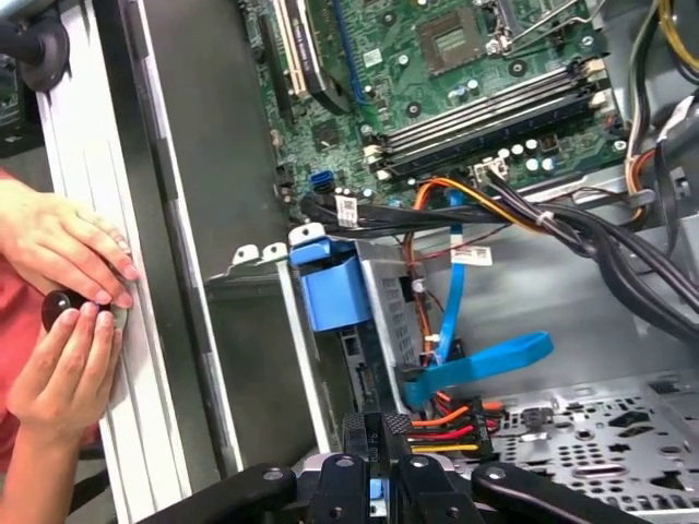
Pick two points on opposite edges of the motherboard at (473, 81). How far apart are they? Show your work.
Physical size ≈ 24.9 cm
Edge pixels: (267, 112), (603, 63)
Size in pixels = √((603 - 267)² + (112 - 63)²) = 340 px
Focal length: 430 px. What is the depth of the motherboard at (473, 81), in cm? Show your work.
Depth = focal length × physical size / size in pixels = 430 × 24.9 / 340 = 31.5 cm
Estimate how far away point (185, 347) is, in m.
0.203
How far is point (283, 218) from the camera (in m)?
0.351
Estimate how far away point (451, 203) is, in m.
0.280
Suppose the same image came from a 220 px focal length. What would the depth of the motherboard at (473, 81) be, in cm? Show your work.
Depth = focal length × physical size / size in pixels = 220 × 24.9 / 340 = 16.1 cm
